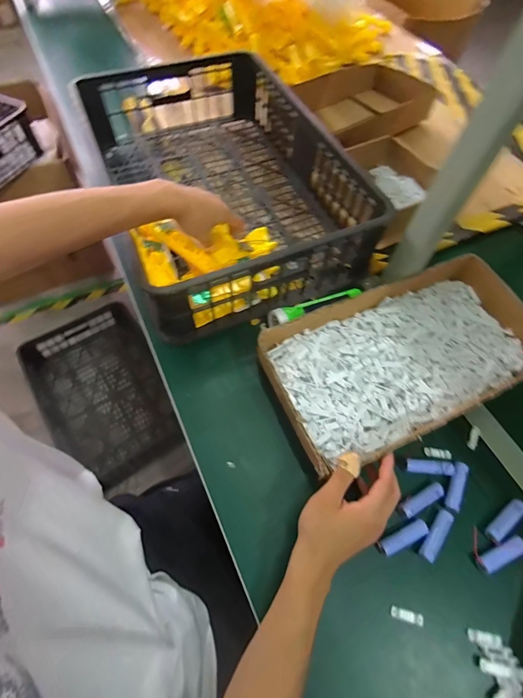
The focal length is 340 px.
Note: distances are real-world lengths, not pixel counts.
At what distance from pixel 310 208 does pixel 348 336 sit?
1.045 feet

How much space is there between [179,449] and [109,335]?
58.3 cm

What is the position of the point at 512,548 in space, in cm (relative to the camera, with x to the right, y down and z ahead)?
(30.8, 24.5, 41.5)

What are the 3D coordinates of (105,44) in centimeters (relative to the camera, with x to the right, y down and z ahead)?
(-52.2, -101.8, 113.5)

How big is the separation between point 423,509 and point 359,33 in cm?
142.0

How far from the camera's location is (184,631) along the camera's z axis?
0.448 metres

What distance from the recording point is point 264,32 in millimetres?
1021

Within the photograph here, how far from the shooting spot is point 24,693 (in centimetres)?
27.1

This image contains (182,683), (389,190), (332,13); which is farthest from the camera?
(332,13)

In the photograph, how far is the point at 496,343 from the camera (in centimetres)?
55.5

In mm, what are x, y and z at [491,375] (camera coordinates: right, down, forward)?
(357, 41, 526)

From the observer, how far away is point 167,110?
86.6 cm

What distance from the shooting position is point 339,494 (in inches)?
14.79

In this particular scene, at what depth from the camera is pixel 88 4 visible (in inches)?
48.08

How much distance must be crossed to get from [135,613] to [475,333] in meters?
0.640

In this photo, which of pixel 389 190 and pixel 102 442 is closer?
pixel 389 190

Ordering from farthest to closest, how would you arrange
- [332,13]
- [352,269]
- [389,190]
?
[332,13], [389,190], [352,269]

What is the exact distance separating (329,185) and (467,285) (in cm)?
31.4

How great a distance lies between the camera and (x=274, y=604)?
370 mm

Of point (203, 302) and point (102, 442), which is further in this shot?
point (102, 442)

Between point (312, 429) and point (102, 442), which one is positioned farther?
point (102, 442)

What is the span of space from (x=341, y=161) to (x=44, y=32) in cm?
132.8

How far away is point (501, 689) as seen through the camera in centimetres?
36.4
